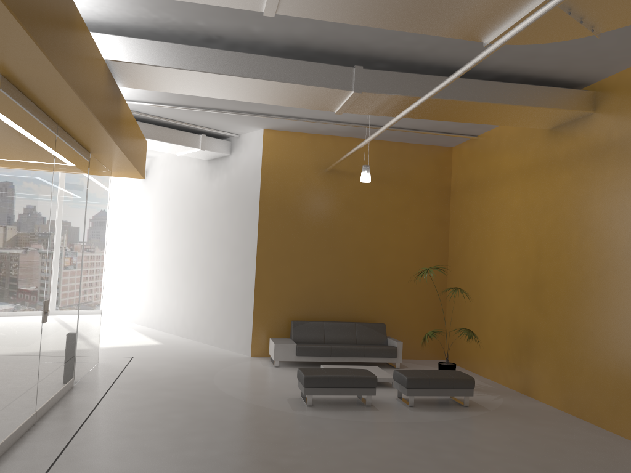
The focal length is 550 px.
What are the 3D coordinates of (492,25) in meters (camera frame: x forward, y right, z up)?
(4.93, 1.60, 1.90)

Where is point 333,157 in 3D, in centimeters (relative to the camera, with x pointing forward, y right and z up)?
(1113, 37, 161)

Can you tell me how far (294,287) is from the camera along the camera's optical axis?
428 inches

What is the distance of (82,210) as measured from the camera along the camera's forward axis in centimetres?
758

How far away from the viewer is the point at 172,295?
1328 centimetres

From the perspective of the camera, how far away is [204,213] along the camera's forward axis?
1239 centimetres

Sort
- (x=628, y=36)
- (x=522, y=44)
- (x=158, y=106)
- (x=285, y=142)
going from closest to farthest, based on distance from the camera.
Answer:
(x=522, y=44) → (x=628, y=36) → (x=158, y=106) → (x=285, y=142)

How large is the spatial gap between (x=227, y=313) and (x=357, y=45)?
262 inches

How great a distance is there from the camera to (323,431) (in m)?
6.15

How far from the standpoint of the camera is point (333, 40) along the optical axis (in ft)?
21.0

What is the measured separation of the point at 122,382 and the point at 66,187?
307cm

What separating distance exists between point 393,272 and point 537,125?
4313 millimetres

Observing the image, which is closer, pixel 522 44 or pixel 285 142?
pixel 522 44

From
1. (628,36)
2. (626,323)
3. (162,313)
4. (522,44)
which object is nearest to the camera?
(522,44)

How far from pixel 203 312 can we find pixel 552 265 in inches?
289

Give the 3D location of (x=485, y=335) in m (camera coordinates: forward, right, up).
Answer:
(9.81, 3.06, -1.79)

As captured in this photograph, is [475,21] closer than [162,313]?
Yes

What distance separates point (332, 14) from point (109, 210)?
13.6 m

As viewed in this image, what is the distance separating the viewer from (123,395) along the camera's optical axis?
729 cm

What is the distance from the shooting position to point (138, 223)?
15.1 metres

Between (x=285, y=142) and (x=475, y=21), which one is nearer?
(x=475, y=21)

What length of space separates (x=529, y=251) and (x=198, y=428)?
5666 mm

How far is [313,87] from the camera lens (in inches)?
262
